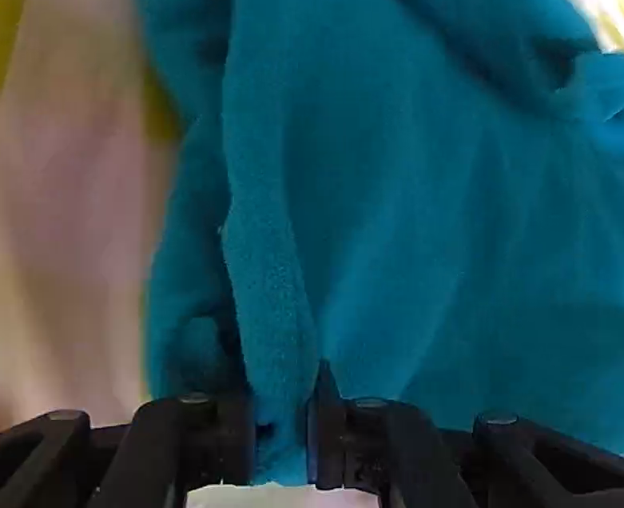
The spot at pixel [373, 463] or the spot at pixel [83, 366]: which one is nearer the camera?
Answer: the spot at pixel [373, 463]
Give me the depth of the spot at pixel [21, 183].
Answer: approx. 17.2 centimetres
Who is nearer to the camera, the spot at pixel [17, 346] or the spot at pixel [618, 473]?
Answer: the spot at pixel [618, 473]
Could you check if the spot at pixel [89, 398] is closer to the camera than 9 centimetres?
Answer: no
